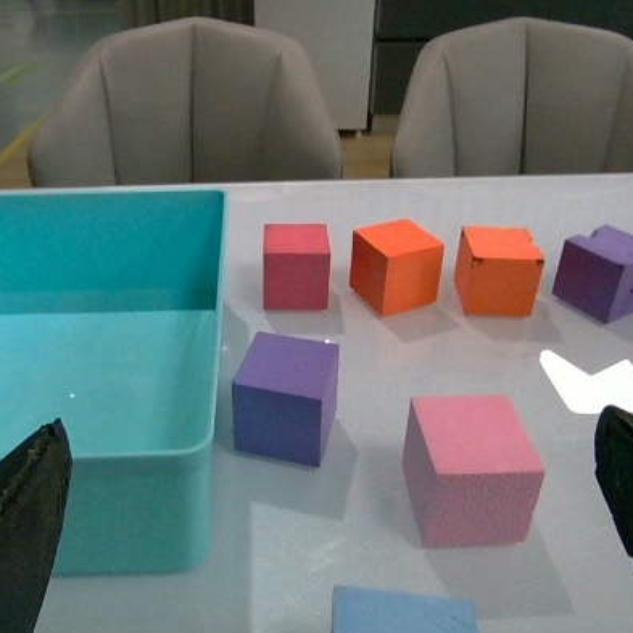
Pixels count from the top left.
lateral delta fingertips to the blue block at pixel [372, 622]
[meters] Reply in plain English.
Answer: Roughly 0.040 m right for the blue block at pixel [372, 622].
How far does the arm still need to advance before the fingertips are even with the blue block at pixel [372, 622] (meters)? Reply in plain English.
Answer: Looks like 0.081 m.
Relative to the claw's center line in the wrist camera, how far up or down is the blue block at pixel [372, 622] (meters)? Reply in plain English.
Answer: Around 0.188 m down, I think.
